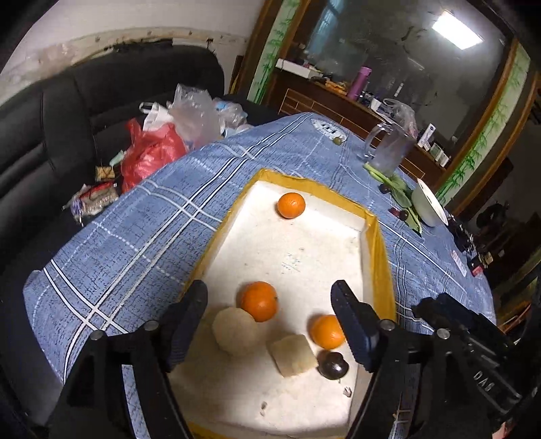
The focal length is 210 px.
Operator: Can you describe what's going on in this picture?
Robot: A black two-fingered gripper is reaching over a white tray with a yellow rim that holds orange fruits and a few other food-like items. The tray sits on a table covered with a blue patterned cloth, with plastic bags, a clear pitcher and a white bowl further back. A black padded seat is on the left and a cluttered wooden counter is behind the table.
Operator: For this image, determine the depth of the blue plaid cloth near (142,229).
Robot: Looks like 18.2 cm.
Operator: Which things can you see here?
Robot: I can see a white tray with a yellow rim, orange fruits, a round pale item, a pale chunk, a small dark round item, a blue patterned tablecloth, plastic bags, a clear pitcher, a white bowl, a black seat and a black gripper.
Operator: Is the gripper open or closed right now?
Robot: The gripper is open, with a wide gap between its fingers.
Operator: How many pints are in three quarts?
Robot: There are six pints in three quarts.
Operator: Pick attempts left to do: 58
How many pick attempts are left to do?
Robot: There are 58 pick attempts left to do.
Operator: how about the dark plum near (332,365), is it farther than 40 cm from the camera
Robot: no
